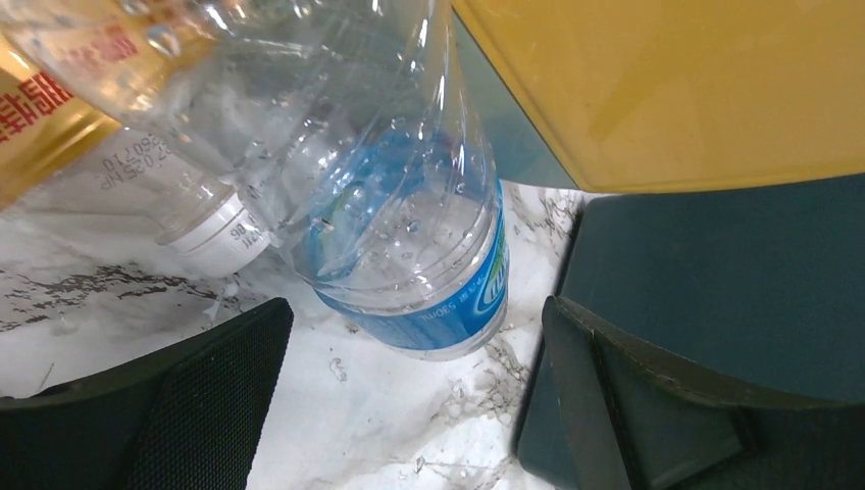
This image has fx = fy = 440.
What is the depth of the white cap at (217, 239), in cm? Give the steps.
Actual size: about 1.6 cm
Edges: (204, 221), (240, 268)
Apparent size = sqrt((240 - 204)^2 + (268 - 221)^2) = 59 px
Distance from the camera = focal length * actual size / apparent size = 440 * 1.6 / 59 = 11.9 cm
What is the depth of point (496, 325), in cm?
16.4
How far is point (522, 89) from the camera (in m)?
0.12
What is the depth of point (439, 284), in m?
0.12
